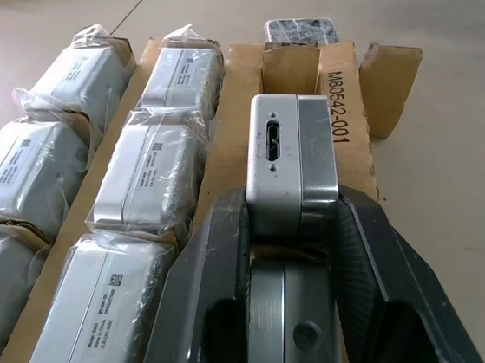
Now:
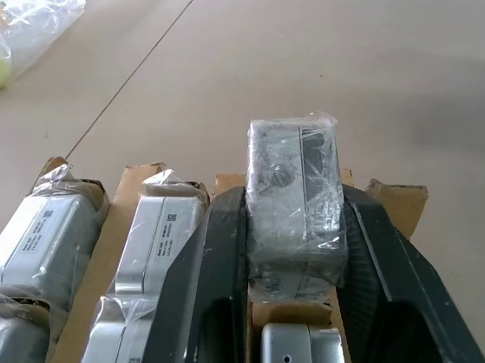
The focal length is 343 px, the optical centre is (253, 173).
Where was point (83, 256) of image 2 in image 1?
[115, 97]
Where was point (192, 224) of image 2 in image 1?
[207, 66]
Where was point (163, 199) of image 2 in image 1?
[182, 49]
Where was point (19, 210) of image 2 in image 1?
[60, 56]
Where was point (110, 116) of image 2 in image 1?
[136, 16]
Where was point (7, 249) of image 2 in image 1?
[51, 81]
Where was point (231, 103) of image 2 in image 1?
[250, 6]
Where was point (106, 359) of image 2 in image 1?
[133, 146]
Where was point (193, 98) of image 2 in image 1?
[214, 1]
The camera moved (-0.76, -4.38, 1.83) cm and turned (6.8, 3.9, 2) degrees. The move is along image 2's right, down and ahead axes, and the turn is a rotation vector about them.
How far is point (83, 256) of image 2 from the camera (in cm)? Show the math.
In image 1: (115, 97)
Lens distortion: small
With the camera's turn undone = (115, 97) rotated by (-6.8, -3.9, -2) degrees = (88, 142)
Disparity in y = 142 − 256 = -114 px
Pixels from centre = 142 − 173 = -31 px
Depth = (focal length × move down − pixels from centre × move ahead) / disparity = (343 × (-4.38) − (-31) × 1.83) / (-114) = (-1502.34 − (-56.73)) / (-114) = -1445.61 / (-114) = 12.7 cm
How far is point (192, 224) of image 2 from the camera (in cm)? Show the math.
In image 1: (207, 66)
Lens distortion: small
With the camera's turn undone = (207, 66) rotated by (-6.8, -3.9, -2) degrees = (182, 110)
Disparity in y = 110 − 224 = -114 px
Pixels from centre = 110 − 173 = -63 px
Depth = (focal length × move down − pixels from centre × move ahead) / disparity = (343 × (-4.38) − (-63) × 1.83) / (-114) = (-1502.34 − (-115.29)) / (-114) = -1387.05 / (-114) = 12.2 cm
